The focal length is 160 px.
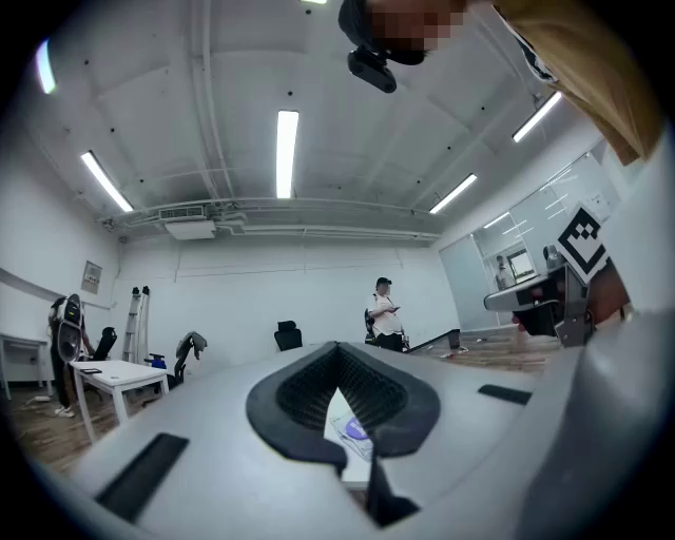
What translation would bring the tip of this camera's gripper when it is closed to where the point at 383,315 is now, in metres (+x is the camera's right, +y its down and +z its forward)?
(0.680, 0.645, 2.086)

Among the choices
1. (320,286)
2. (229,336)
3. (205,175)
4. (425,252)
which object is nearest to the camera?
(205,175)

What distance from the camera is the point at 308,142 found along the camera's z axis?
2.088 metres

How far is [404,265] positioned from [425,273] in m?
0.724

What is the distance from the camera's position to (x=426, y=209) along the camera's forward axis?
12.961 ft

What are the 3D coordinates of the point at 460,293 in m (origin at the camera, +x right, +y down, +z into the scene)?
(3.262, 0.684, 3.522)

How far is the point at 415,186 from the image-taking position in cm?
331.0

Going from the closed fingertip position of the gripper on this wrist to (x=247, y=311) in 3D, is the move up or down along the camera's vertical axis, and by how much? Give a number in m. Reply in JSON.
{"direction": "down", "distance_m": 0.685}

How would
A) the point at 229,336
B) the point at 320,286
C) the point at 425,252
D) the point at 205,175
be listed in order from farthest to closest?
the point at 425,252
the point at 320,286
the point at 229,336
the point at 205,175

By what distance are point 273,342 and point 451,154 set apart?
4.824 metres

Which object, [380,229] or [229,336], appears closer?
[229,336]

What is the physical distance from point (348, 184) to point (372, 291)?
2.305m

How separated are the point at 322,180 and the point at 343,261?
1671 millimetres

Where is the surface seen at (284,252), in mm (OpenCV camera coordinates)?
(-993, -292, 2980)

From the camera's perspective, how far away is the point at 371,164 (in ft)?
8.669

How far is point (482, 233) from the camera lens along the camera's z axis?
296.4cm

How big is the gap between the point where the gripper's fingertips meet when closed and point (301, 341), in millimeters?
2718

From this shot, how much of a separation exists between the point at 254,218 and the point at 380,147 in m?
2.650

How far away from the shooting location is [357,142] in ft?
7.231

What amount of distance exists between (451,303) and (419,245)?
1937 mm

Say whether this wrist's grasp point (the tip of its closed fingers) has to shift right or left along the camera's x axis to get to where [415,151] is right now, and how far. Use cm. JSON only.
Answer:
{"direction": "right", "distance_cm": 148.7}

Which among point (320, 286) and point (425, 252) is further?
point (425, 252)

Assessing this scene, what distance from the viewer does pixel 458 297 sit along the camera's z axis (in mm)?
3574

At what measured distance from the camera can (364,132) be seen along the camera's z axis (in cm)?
203.7

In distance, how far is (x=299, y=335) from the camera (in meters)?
2.513

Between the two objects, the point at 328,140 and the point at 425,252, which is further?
the point at 425,252

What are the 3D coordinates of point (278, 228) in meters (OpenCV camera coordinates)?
(-0.951, -0.661, 2.545)
